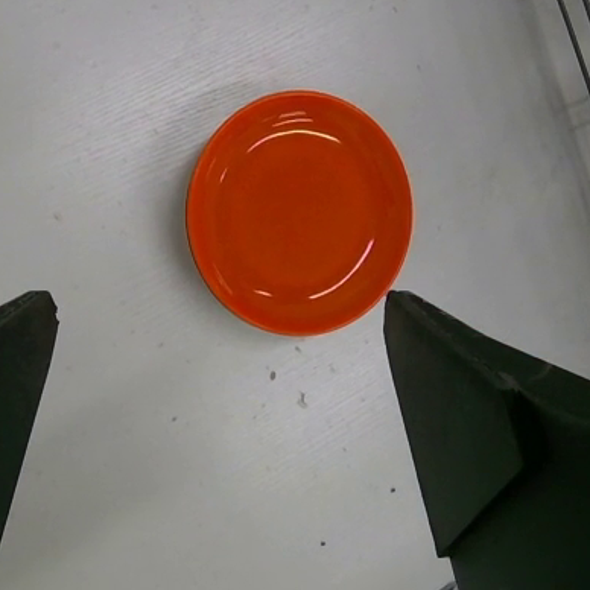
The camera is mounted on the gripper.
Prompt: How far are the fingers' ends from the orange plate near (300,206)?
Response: 24.1 cm

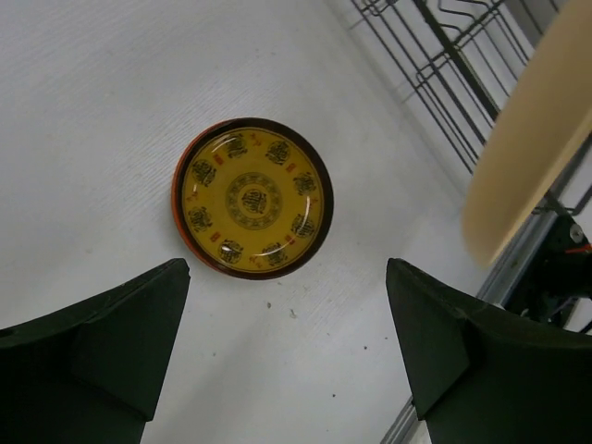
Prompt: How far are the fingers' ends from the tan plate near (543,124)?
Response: 10.3 cm

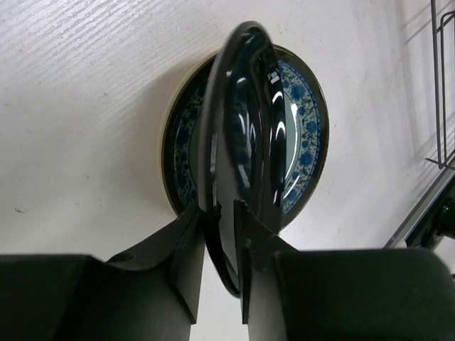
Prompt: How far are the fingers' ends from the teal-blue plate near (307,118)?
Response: 12.8 cm

